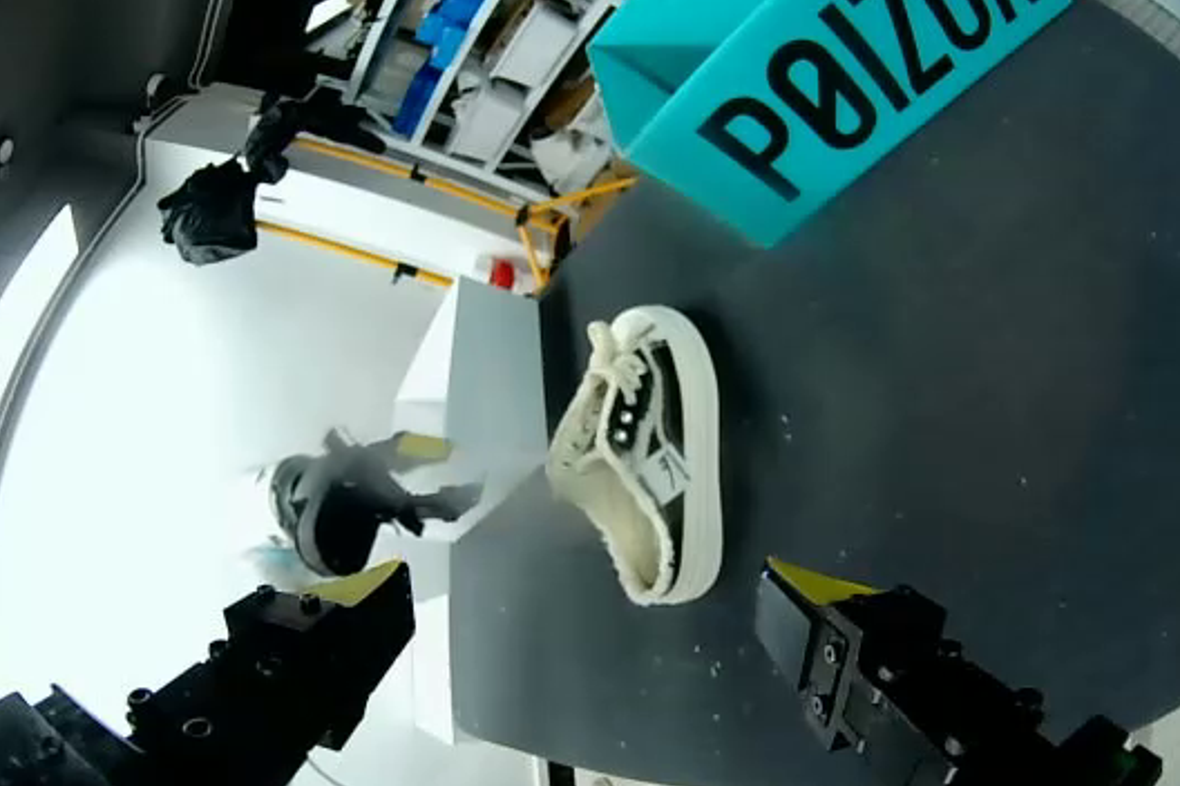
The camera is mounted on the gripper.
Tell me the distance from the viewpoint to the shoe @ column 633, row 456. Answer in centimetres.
The distance between the lens and the shoe @ column 633, row 456 is 33.5 centimetres.
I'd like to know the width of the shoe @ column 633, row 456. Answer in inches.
The true width of the shoe @ column 633, row 456 is 5.4 inches.
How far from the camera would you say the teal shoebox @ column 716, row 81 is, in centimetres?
In this image, the depth of the teal shoebox @ column 716, row 81 is roughly 23.2 centimetres.
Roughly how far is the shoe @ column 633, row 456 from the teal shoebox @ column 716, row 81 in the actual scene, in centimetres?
A string stretched from the shoe @ column 633, row 456 to the teal shoebox @ column 716, row 81 would measure 26.1 centimetres.
